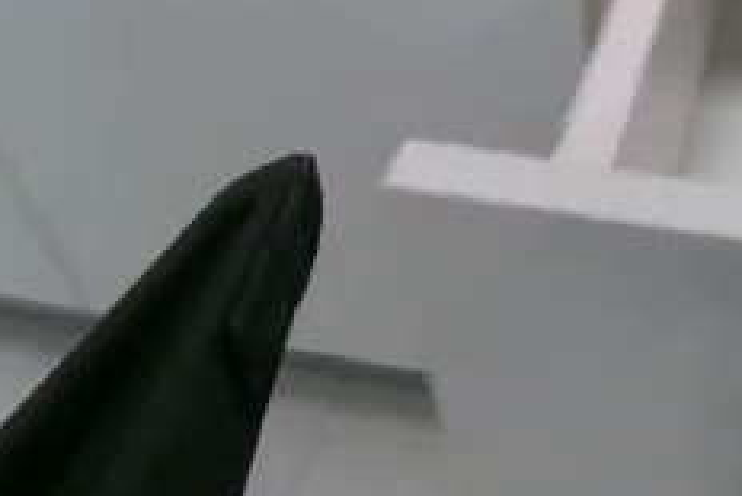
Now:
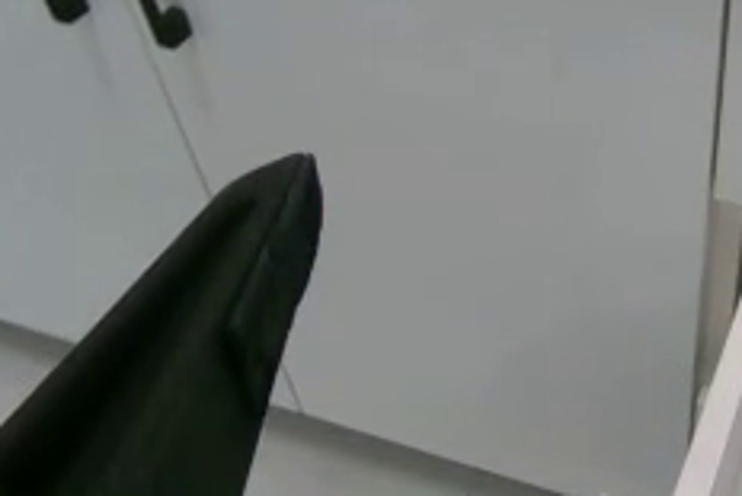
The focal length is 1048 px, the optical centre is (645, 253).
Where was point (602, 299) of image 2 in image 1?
[450, 19]
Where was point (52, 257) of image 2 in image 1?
out of view
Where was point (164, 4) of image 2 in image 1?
out of view
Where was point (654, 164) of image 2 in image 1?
out of view
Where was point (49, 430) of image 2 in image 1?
on the gripper
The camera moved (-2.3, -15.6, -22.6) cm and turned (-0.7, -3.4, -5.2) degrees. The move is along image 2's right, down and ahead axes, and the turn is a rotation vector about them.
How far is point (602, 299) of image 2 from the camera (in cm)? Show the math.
In image 1: (450, 19)
Lens distortion: small
With the camera's turn undone = (450, 19) rotated by (0.7, 3.4, 5.2) degrees = (536, -6)
Disparity in y = -6 − 299 = -305 px
Pixels from centre = -6 − 253 = -259 px
Depth = (focal length × move down − pixels from centre × move ahead) ÷ disparity = (1048 × (-15.6) − (-259) × (-22.6)) ÷ (-305) = (-16348.8 − 5853.4) ÷ (-305) = -22202.2 ÷ (-305) = 72.8 cm
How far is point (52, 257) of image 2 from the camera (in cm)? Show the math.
In image 1: out of view, so can't triangulate
Depth ≈ 93.4 cm
